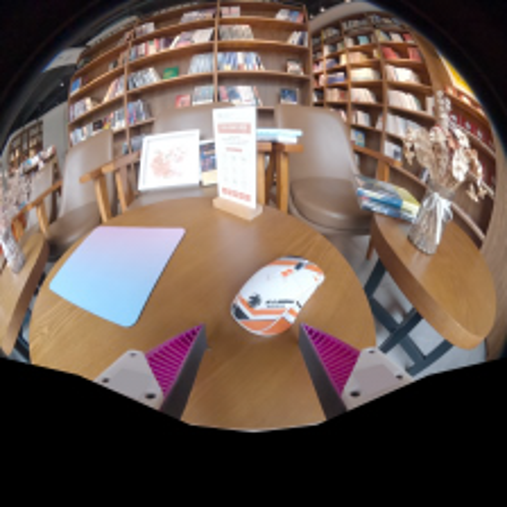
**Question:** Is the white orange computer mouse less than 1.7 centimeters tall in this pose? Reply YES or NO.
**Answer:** NO

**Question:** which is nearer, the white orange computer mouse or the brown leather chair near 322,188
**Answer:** the white orange computer mouse

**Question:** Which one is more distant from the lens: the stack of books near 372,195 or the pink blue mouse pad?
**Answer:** the stack of books

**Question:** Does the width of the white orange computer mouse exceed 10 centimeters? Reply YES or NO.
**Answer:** NO

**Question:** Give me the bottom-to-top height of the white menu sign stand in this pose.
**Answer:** 19.8 centimeters

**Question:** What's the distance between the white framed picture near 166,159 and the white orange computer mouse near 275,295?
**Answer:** 85.3 centimeters

